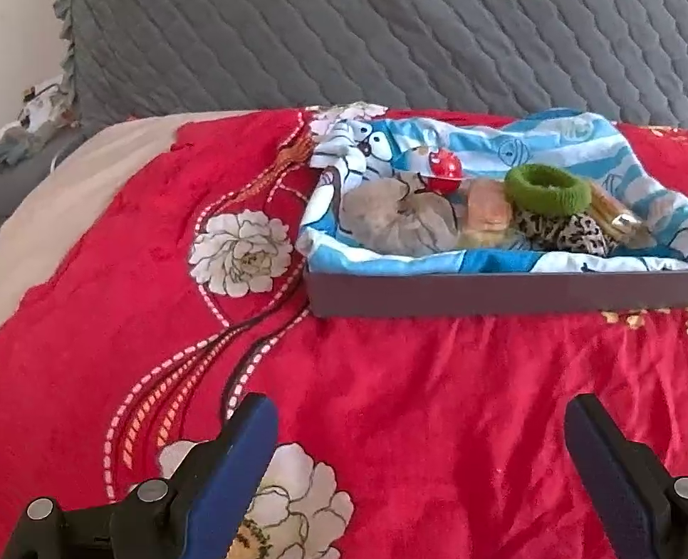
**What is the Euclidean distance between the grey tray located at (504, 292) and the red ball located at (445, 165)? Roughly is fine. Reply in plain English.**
Looks like 6 in.

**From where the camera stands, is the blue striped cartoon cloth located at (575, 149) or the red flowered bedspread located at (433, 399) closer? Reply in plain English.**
Looks like the red flowered bedspread.

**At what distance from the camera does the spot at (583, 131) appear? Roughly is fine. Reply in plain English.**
The spot at (583, 131) sits about 15 in away.

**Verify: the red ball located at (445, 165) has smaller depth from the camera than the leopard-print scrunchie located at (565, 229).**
no

